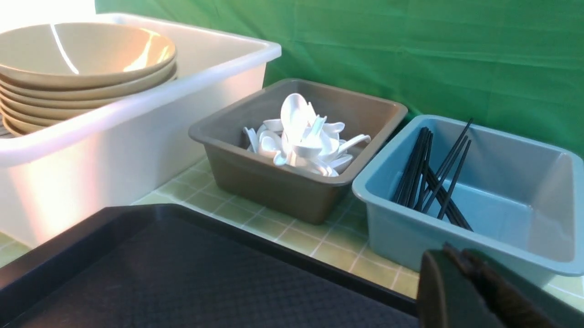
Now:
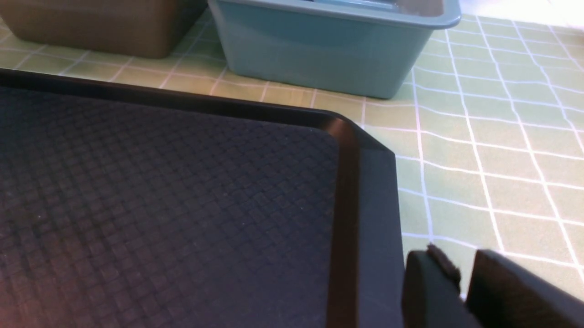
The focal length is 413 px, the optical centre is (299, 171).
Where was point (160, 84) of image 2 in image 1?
[313, 251]
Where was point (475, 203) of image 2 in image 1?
out of view
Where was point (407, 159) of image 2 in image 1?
out of view
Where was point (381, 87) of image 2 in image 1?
hidden
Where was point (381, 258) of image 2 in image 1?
out of view
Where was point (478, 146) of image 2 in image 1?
out of view
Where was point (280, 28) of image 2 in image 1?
[422, 237]
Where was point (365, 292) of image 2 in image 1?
out of view
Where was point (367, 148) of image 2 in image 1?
out of view
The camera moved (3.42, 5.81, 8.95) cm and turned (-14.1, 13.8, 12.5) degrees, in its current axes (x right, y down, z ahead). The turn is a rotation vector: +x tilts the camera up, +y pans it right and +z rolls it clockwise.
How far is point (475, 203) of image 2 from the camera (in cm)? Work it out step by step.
Match in image 1: out of view, so can't triangulate
Estimated depth ~ 27.7 cm
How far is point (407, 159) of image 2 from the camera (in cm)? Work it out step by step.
Match in image 1: out of view, so can't triangulate
Estimated depth ~ 30.8 cm
